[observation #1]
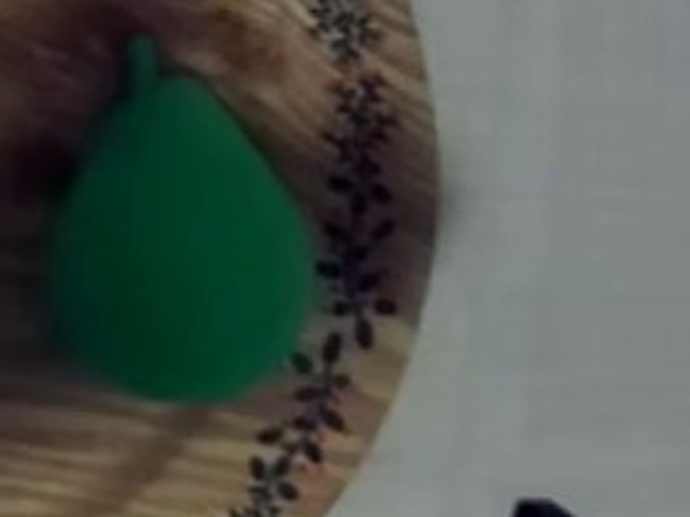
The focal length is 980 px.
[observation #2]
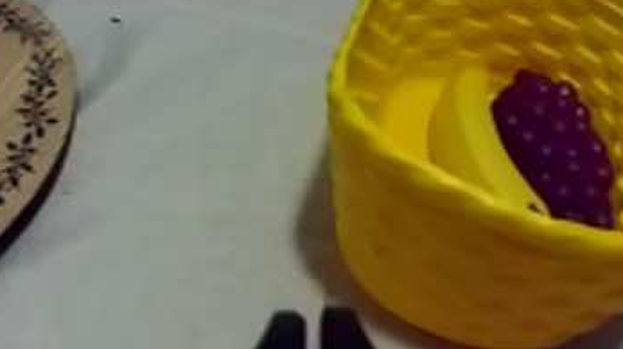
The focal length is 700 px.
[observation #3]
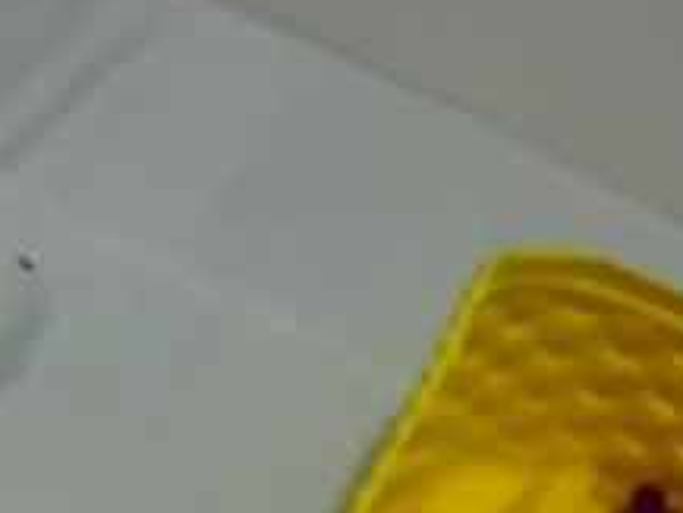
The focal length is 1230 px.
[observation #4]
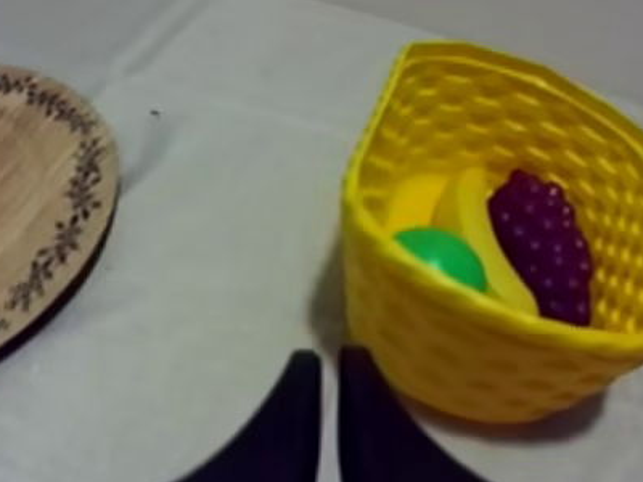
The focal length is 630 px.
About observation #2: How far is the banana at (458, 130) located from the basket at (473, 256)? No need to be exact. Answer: Around 13 cm.
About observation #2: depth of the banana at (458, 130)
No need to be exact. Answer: Around 37 cm.
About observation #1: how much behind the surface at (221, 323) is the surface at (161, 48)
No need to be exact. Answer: Around 4 cm.
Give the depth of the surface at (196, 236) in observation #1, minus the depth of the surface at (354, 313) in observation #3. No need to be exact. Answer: -32 cm.
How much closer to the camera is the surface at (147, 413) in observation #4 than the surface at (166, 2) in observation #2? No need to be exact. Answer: 17 cm.
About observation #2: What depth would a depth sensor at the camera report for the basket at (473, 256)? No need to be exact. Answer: Around 25 cm.
